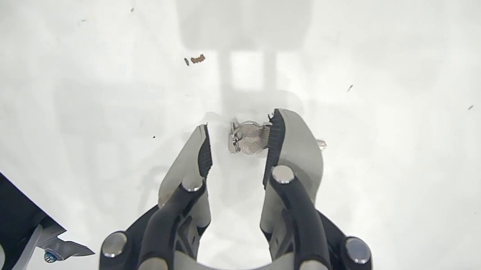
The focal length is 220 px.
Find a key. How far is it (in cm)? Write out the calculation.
Pixel: (250, 140)
Edges: (247, 154), (250, 120)
Size in pixels = √((250 − 247)² + (154 − 120)²) = 34 px
Physical size ≈ 2.3 cm
Depth = focal length × physical size ÷ size in pixels = 220 × 2.3 ÷ 34 = 14.9 cm
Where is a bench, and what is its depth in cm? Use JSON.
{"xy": [366, 34], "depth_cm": 11.2}
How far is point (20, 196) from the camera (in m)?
0.495
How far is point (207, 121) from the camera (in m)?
0.142
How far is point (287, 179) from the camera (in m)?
0.084
